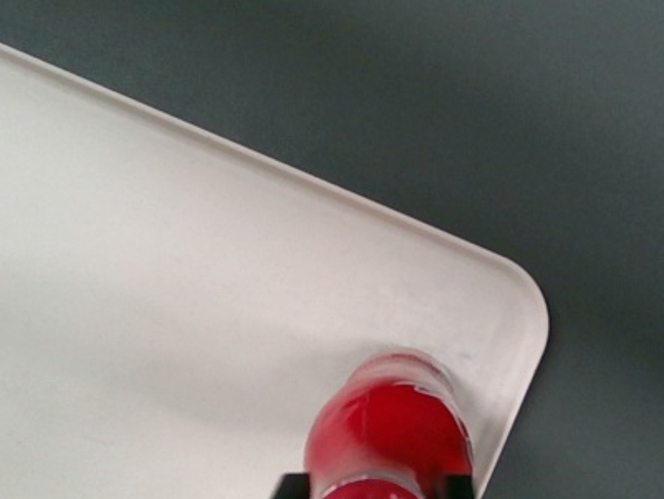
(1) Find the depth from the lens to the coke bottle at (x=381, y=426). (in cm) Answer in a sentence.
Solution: Measured from the camera, the coke bottle at (x=381, y=426) is 16.0cm away.
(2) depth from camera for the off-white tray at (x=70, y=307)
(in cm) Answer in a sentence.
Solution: From the lens, the off-white tray at (x=70, y=307) is about 33.4cm away.
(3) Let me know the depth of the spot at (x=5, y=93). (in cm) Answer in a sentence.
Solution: The range from the camera to the spot at (x=5, y=93) is 35.1cm.
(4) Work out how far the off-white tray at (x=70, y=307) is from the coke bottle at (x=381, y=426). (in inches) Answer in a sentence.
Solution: Going straight from the off-white tray at (x=70, y=307) to the coke bottle at (x=381, y=426) covers 8.9in.
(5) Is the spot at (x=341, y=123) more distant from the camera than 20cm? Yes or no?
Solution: Yes.
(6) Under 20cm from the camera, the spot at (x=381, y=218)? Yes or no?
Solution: No.
